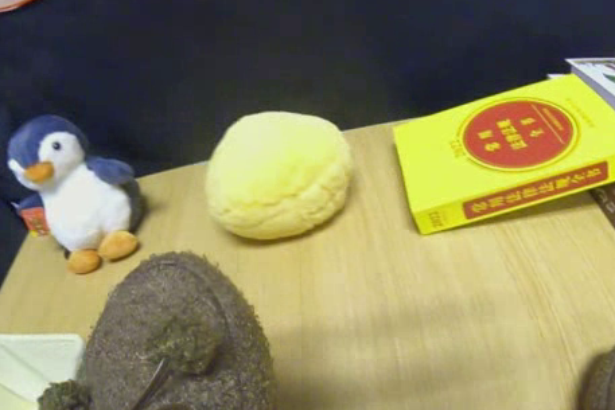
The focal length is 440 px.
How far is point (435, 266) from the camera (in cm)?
41.5
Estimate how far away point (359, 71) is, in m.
0.585
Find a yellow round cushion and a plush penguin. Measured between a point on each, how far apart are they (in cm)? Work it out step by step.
Yellow round cushion: pixel (277, 175), depth ≈ 43.3 cm
Plush penguin: pixel (74, 192), depth ≈ 52.2 cm
Difference in the image plane ≈ 24.8 cm
Depth difference = 52.2 − 43.3 = 8.9 cm
Distance = √(difference in the image plane² + depth difference²) = √(24.8² + 8.9²) = 26.3 cm
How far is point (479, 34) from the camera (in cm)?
49.0
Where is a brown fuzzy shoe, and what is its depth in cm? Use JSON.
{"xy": [170, 390], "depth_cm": 12.1}
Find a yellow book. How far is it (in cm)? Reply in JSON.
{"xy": [518, 151], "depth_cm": 39.1}
